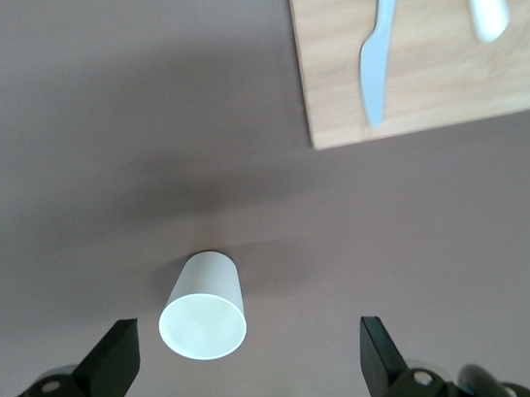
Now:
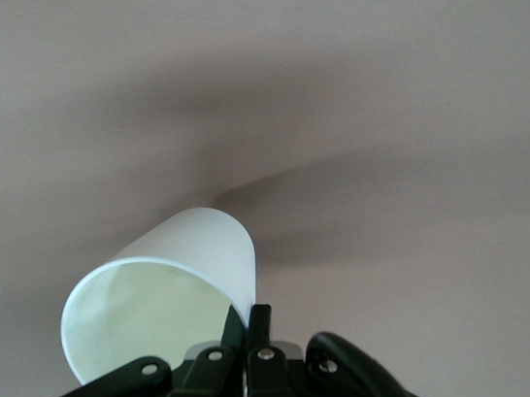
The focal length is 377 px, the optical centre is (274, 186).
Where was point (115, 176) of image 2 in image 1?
[143, 230]
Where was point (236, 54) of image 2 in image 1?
[221, 168]
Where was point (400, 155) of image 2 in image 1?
[311, 223]
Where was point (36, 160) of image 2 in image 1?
[94, 219]
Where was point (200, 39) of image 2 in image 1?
[201, 160]
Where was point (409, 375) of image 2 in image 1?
[319, 350]
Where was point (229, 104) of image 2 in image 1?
[215, 193]
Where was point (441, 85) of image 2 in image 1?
[332, 188]
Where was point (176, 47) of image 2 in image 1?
[187, 163]
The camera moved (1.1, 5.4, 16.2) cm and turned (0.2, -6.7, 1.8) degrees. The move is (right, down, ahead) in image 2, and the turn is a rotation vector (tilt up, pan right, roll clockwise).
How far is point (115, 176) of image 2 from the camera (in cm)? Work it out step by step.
Same point in image 1: (143, 230)
Lens distortion: small
Corrected for the turn = (143, 230) rotated by (-0.2, 6.7, -1.8) degrees = (192, 233)
Shift in x = 192 - 115 = 77 px
Pixels from centre = 192 - 274 = -82 px
Depth = (focal length * move right - pixels from centre * move ahead) / shift = (377 * 1.1 - (-82) * 16.2) / 77 = (414.7 - (-1328.4)) / 77 = 1743.1 / 77 = 22.6 cm
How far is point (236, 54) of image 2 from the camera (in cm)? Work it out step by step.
Same point in image 1: (221, 168)
Lens distortion: small
Corrected for the turn = (221, 168) rotated by (-0.2, 6.7, -1.8) degrees = (265, 170)
Shift in y = 170 - 54 = 116 px
Pixels from centre = 170 - 186 = -16 px
Depth = (focal length * move down - pixels from centre * move ahead) / shift = (377 * 5.4 - (-16) * 16.2) / 116 = (2035.8 - (-259.2)) / 116 = 2295 / 116 = 19.8 cm
